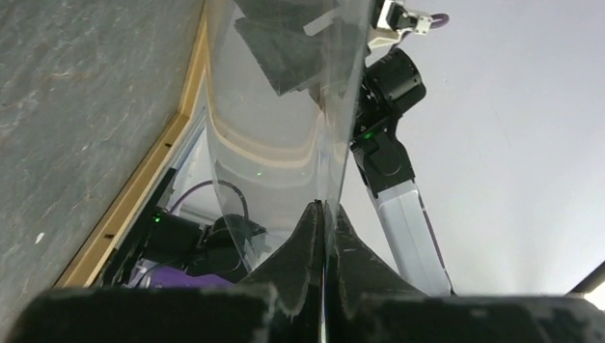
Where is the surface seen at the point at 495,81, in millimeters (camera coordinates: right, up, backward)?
(336, 156, -700)

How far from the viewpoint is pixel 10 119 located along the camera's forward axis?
0.168 metres

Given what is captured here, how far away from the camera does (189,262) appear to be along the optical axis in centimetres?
51.8

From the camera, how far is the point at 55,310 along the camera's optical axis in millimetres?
34

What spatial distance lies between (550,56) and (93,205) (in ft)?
2.306

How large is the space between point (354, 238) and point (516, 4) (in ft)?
2.209

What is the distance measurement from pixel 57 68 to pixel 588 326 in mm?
210

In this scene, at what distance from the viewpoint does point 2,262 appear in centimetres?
20.9

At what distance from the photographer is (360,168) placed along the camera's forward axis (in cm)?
52.7

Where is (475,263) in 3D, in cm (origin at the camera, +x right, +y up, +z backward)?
(39.9, -21.2, -94.5)

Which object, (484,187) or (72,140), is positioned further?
(484,187)

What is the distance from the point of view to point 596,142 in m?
0.746

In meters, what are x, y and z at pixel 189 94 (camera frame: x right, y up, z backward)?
(-0.128, 0.089, -0.484)

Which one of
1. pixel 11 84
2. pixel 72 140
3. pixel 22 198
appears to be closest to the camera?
pixel 11 84

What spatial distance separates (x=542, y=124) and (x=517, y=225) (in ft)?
0.807

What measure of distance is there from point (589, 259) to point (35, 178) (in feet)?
3.498

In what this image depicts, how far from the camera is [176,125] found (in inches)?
18.93

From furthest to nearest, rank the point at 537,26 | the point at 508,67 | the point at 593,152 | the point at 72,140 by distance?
the point at 593,152, the point at 508,67, the point at 537,26, the point at 72,140

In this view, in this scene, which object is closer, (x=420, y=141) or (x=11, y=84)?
(x=11, y=84)

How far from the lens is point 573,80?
68.5 centimetres

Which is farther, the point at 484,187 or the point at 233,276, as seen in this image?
the point at 484,187

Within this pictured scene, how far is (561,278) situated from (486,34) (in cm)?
64.0

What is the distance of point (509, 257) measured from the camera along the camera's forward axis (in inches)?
36.49
